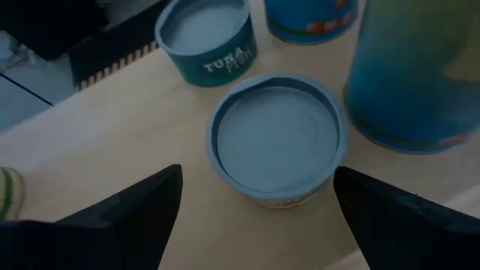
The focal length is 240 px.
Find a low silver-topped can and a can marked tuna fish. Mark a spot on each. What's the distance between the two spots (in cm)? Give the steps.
Low silver-topped can: pixel (277, 139), depth ≈ 11.2 cm
Can marked tuna fish: pixel (206, 34), depth ≈ 15.9 cm
Gap in the image plane ≈ 7.9 cm
Depth gap = 15.9 - 11.2 = 4.7 cm
Total distance = √(gap in the image plane² + depth gap²) = √(7.9² + 4.7²) = 9.2 cm
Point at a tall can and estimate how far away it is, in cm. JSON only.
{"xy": [416, 67], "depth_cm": 8.0}
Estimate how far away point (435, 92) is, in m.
0.084
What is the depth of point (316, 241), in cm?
11.7
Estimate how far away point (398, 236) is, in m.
0.072
